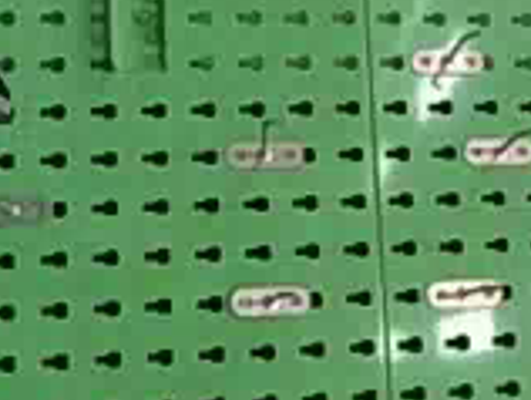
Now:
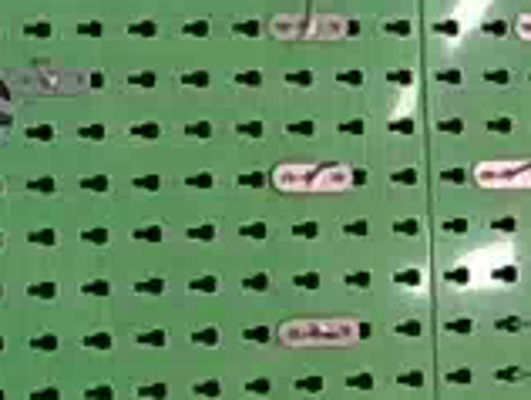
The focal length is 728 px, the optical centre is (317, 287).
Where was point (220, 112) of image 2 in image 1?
[179, 239]
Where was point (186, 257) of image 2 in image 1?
[145, 383]
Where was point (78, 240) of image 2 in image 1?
[39, 367]
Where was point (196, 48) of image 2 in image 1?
[157, 177]
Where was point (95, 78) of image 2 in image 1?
[58, 208]
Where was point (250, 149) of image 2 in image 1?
[208, 274]
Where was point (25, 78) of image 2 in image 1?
out of view
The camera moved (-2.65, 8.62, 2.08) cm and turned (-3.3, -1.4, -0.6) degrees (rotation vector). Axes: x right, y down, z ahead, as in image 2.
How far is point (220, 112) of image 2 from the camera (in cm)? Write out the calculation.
Match in image 1: (179, 239)
Lens distortion: small
With the camera's turn undone = (179, 239) rotated by (3.3, 1.4, 0.6) degrees = (197, 196)
Disparity in y = 196 - 112 = 84 px
Pixels from centre = 196 - 287 = -91 px
Depth = (focal length * move down - pixels from centre * move ahead) / disparity = (728 * 8.62 - (-91) * 2.08) / 84 = (6275.36 - (-189.28)) / 84 = 6464.64 / 84 = 77.0 cm
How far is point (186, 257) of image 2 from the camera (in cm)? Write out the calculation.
Match in image 1: (145, 383)
Lens distortion: small
With the camera's turn undone = (145, 383) rotated by (3.3, 1.4, 0.6) degrees = (164, 339)
Disparity in y = 339 - 257 = 82 px
Pixels from centre = 339 - 287 = 52 px
Depth = (focal length * move down - pixels from centre * move ahead) / disparity = (728 * 8.62 - 52 * 2.08) / 82 = (6275.36 - 108.16) / 82 = 6167.2 / 82 = 75.2 cm
